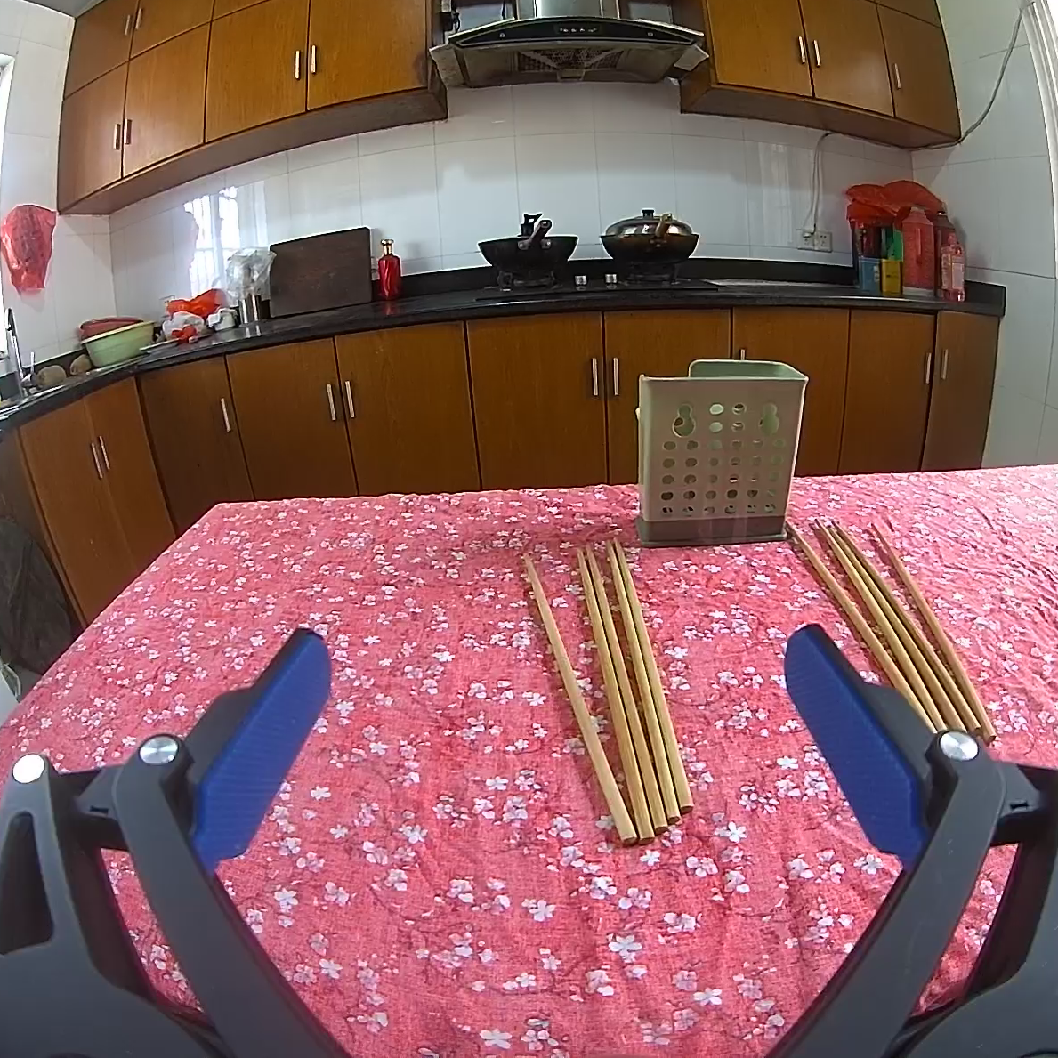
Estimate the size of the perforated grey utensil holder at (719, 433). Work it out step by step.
True size: about 15.4 cm
Edge pixels: (721, 542), (722, 360)
Size in the image = sqrt((722 - 721)^2 + (542 - 360)^2) = 182 px
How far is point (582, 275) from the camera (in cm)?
172.8
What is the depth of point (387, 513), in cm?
52.8
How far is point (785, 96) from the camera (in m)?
1.396
